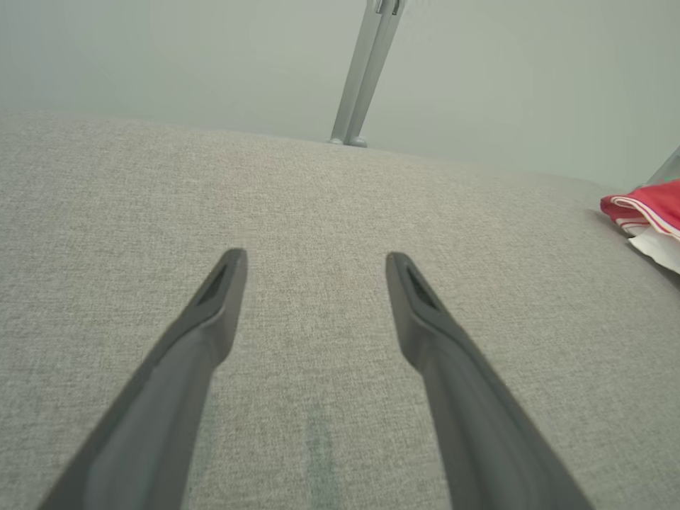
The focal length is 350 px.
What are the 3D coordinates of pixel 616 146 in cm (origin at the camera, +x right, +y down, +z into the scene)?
(70.5, -27.9, 92.7)

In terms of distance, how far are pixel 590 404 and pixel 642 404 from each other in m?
0.041

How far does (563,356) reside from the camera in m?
0.216

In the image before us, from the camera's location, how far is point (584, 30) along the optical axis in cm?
68.3

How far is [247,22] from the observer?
1.661ft

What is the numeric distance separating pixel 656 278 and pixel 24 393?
457 millimetres

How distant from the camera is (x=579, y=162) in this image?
93.4 centimetres

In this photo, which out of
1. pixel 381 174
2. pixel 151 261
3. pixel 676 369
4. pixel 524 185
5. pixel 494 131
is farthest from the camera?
pixel 494 131

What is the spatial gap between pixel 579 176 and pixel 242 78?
0.898m

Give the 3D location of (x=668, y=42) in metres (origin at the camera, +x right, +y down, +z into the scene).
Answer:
(0.700, -0.453, 0.751)

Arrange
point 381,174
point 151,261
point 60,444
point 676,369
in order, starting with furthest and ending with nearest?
point 381,174, point 676,369, point 151,261, point 60,444

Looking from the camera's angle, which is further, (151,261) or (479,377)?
(151,261)

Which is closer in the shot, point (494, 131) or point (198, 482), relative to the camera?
point (198, 482)

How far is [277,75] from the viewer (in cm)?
57.2

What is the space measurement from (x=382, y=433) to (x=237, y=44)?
22.98 inches

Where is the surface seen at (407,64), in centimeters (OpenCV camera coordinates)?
(12.4, -34.9, 63.3)

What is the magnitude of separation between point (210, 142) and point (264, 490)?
27.0 centimetres

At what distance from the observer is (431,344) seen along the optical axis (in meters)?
0.077

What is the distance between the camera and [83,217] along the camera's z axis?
18.4 centimetres

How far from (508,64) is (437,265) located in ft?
2.101

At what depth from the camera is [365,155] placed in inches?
14.68

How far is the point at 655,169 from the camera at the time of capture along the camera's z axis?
1034 mm

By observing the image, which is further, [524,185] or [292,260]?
[524,185]
